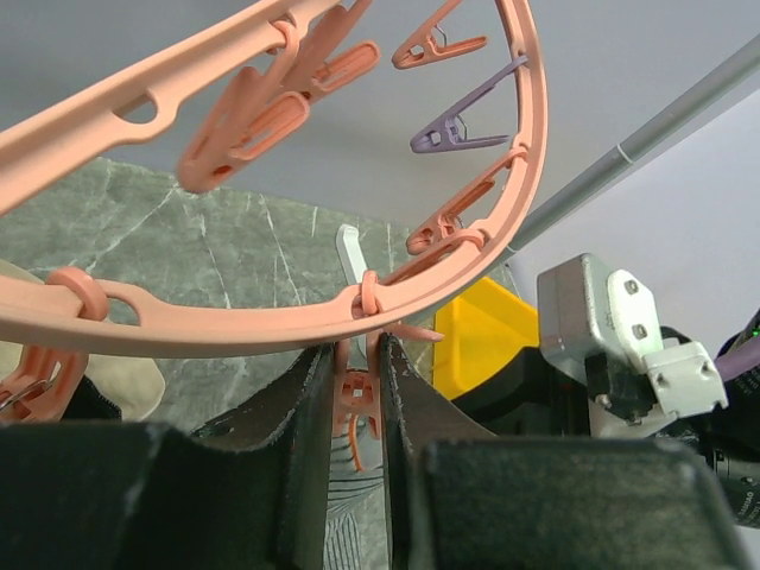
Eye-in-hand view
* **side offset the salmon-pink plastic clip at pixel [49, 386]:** 3.3 in left
